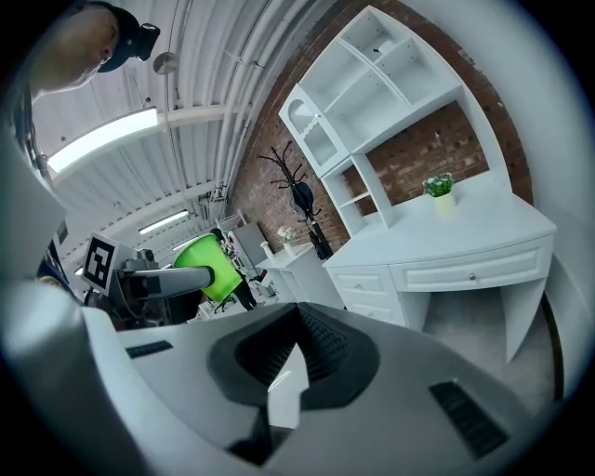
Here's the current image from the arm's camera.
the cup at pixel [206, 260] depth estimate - 15.2 cm
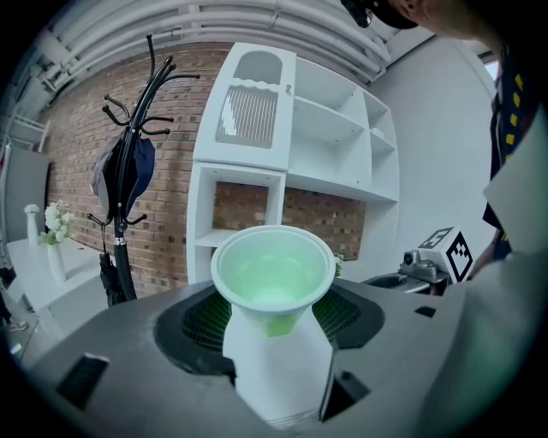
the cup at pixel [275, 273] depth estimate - 10.4 cm
